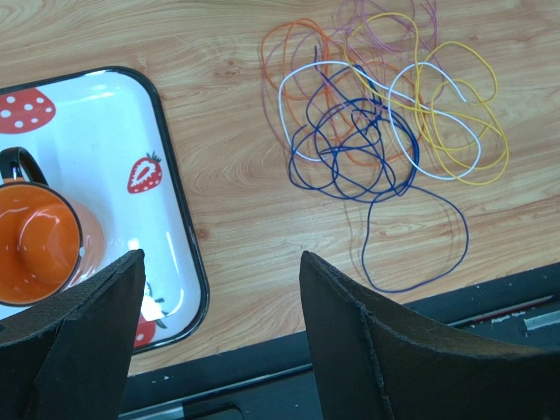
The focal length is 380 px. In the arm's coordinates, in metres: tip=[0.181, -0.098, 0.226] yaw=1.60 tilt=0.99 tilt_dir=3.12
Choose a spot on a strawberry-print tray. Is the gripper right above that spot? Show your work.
Strawberry-print tray: pixel (82, 118)
Where the gripper would land: (203, 258)
Offset right in the picture ≈ -0.119 m
Offset up in the picture ≈ 0.133 m
Picture right, in the arm's axes = (cos(yaw), sin(yaw)) = (cos(1.60), sin(1.60)) = (-0.029, 1.000)
Picture up, in the arm's axes = (-sin(yaw), cos(yaw)) = (-1.000, -0.029)
Move = offset right × picture right + offset up × picture up = -0.119 × (-0.029, 1.000) + 0.133 × (-1.000, -0.029) = (-0.130, -0.123) m
Goal = tip + move = (0.181, -0.098) + (-0.130, -0.123) = (0.051, -0.221) m
Length of the move = √((-0.130)² + (-0.123)²) = 0.179 m
Lined up (within 0.02 m)? 0.179 ≥ 0.02, so no
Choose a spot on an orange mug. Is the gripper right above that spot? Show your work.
Orange mug: pixel (30, 238)
Where the gripper would land: (203, 258)
Offset right in the picture ≈ -0.159 m
Offset up in the picture ≈ 0.017 m
Picture right, in the arm's axes = (cos(yaw), sin(yaw)) = (cos(1.60), sin(1.60)) = (-0.029, 1.000)
Picture up, in the arm's axes = (-sin(yaw), cos(yaw)) = (-1.000, -0.029)
Move = offset right × picture right + offset up × picture up = -0.159 × (-0.029, 1.000) + 0.017 × (-1.000, -0.029) = (-0.012, -0.159) m
Goal = tip + move = (0.181, -0.098) + (-0.012, -0.159) = (0.169, -0.257) m
Length of the move = √((-0.012)² + (-0.159)²) = 0.159 m
Lined up (within 0.02 m)? 0.159 ≥ 0.02, so no
